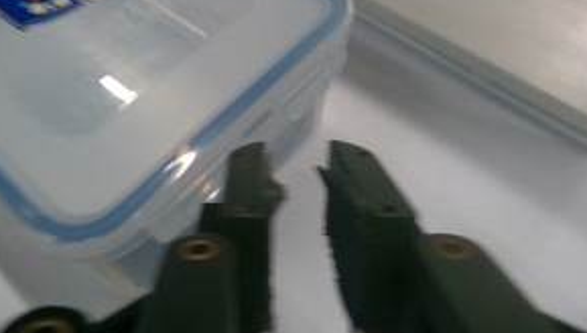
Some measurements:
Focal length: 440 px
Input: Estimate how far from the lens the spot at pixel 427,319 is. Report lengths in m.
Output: It's roughly 0.067 meters from the lens.
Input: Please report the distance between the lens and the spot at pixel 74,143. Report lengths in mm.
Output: Looks like 116 millimeters.
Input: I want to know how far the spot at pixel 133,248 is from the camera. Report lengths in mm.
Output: That's 112 millimeters.
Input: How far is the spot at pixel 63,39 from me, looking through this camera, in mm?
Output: Around 134 millimeters.
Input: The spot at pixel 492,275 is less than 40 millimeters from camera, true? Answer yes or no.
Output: no
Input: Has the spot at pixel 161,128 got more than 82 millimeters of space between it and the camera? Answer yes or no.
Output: yes
